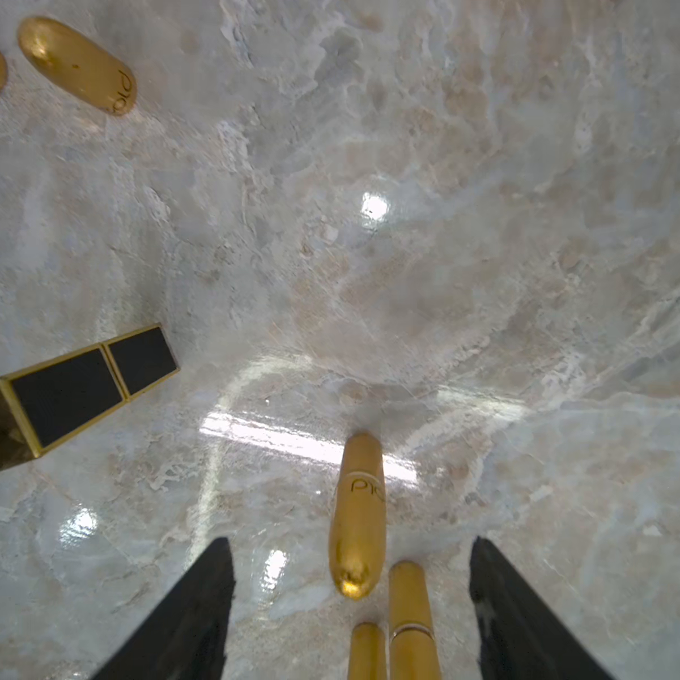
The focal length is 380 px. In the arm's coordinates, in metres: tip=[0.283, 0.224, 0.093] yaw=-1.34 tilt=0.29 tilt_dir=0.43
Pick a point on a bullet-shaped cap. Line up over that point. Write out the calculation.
Bullet-shaped cap: at (408, 598)
Going straight down, the gripper lands at: (370, 423)
Gap right in the image ≈ 0.019 m
Gap up in the image ≈ -0.069 m
Image right, in the arm's axes = (cos(yaw), sin(yaw)) = (cos(-1.34), sin(-1.34)) = (0.229, -0.973)
Image up, in the arm's axes = (-sin(yaw), cos(yaw)) = (0.973, 0.229)
Move = gap right · image right + gap up · image up = 0.019 · (0.229, -0.973) + (-0.069) · (0.973, 0.229) = (-0.063, -0.034) m
Goal = tip + move = (0.283, 0.224) + (-0.063, -0.034) = (0.220, 0.190) m
Distance to move = √((-0.063)² + (-0.034)²) = 0.072 m
Already lined up (within 0.02 m)? 0.072 ≥ 0.02, so no
